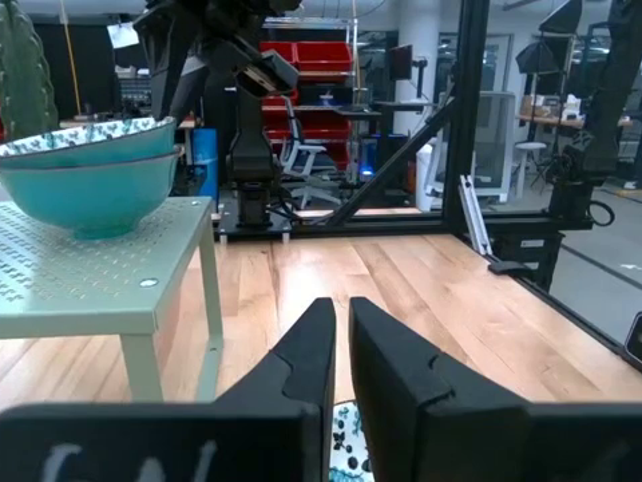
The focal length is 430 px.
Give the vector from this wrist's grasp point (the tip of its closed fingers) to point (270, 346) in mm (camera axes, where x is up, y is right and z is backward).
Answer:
(-88, -58, -335)

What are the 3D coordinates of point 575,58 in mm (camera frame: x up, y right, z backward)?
(1695, 2360, -4090)

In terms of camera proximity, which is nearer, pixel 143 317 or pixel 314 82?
pixel 143 317

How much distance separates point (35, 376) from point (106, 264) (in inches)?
8.98

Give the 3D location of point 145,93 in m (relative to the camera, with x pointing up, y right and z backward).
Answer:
(1.585, -1.892, -4.568)

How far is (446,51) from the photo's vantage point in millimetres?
3677

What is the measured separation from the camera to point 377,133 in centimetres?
366.2

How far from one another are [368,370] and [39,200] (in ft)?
0.802

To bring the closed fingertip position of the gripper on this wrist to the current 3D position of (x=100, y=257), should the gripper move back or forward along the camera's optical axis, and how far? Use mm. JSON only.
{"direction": "forward", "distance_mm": 148}

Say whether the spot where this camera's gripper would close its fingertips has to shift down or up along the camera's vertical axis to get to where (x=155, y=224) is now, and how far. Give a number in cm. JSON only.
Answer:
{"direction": "up", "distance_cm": 3.3}

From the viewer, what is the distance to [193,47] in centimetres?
34.6

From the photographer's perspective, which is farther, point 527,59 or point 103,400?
point 527,59

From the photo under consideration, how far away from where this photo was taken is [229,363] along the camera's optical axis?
0.413 meters

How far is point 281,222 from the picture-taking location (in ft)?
2.569

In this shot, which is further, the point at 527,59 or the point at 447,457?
the point at 527,59

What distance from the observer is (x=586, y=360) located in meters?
0.429

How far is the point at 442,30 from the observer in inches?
143.13

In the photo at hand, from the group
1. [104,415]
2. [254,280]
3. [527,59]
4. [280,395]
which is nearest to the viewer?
[104,415]

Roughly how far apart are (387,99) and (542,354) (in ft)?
11.366

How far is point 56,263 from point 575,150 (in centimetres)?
81.0

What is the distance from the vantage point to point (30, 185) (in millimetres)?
242

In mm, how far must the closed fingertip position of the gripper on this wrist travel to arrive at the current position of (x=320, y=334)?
28

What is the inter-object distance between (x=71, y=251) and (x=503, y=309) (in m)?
0.466

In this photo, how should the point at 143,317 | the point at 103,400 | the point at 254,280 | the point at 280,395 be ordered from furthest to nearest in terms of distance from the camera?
the point at 254,280
the point at 103,400
the point at 143,317
the point at 280,395

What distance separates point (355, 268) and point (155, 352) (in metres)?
0.461

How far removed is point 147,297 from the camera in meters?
0.206

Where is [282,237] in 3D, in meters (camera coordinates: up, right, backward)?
(0.006, -0.069, -0.767)
